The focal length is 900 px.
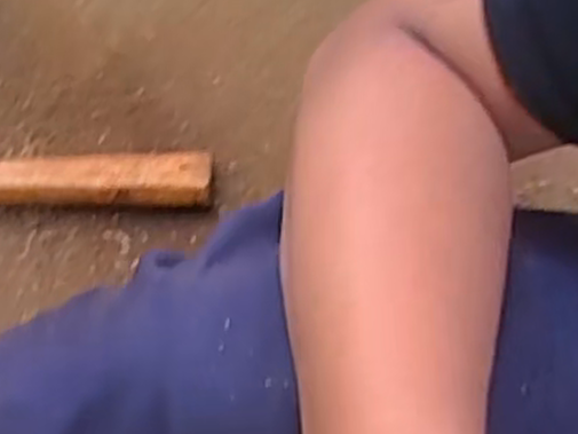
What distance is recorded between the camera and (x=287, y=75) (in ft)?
2.45

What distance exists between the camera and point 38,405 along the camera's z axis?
1.147 ft

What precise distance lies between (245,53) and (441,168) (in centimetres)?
49.5

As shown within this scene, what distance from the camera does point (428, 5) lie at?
0.34m

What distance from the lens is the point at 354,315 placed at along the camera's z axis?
0.864 ft

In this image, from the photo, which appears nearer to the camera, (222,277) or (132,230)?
(222,277)

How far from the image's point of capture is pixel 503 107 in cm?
33.1

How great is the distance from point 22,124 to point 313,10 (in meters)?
0.28

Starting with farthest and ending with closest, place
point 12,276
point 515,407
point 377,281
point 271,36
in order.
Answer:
point 271,36
point 12,276
point 515,407
point 377,281

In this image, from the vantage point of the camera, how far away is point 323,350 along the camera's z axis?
0.26 metres

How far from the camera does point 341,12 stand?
80.7 centimetres

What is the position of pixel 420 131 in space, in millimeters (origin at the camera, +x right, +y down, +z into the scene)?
(43, -29, 306)

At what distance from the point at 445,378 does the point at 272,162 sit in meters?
0.49

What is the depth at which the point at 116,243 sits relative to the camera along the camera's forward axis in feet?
2.37

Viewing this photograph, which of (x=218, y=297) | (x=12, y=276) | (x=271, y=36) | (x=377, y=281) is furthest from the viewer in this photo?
(x=271, y=36)

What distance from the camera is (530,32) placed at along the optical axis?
0.31 meters

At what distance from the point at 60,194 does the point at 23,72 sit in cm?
15.4

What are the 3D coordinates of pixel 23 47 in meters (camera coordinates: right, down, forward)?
(-0.240, -0.154, 0.785)

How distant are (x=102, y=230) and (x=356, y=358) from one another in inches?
19.81

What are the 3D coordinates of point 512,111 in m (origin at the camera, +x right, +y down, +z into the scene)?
(0.078, -0.038, 0.333)

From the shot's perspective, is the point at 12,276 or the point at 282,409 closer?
the point at 282,409

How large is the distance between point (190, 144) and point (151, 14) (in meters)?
0.15

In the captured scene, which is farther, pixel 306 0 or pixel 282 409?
pixel 306 0
